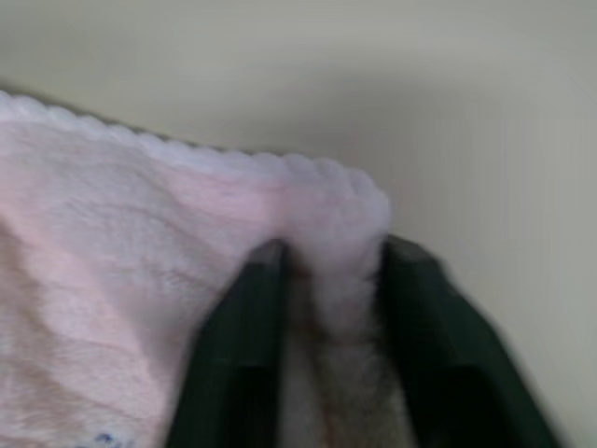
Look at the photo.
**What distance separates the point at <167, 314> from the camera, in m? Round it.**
0.09

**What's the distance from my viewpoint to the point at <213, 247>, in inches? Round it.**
4

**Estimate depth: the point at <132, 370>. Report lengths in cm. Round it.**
10

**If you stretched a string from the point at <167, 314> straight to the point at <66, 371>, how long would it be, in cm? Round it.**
3

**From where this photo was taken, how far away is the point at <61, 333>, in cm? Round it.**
10

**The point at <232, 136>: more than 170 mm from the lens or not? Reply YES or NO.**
NO

